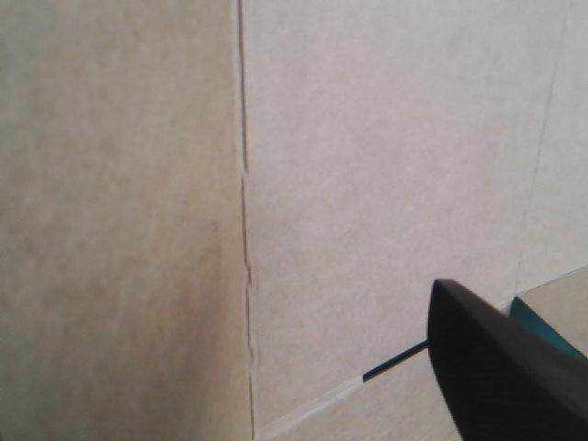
What's the distance to point 481,287 from the camera position? Tell me briefly.

Its depth is about 27.4 cm.

Camera distance of point 582,189? Tell me briefly.

Roughly 31.8 cm.

In terms of depth, which comes first from the camera: point 381,323 or point 45,132? Tell me briefly.

point 45,132

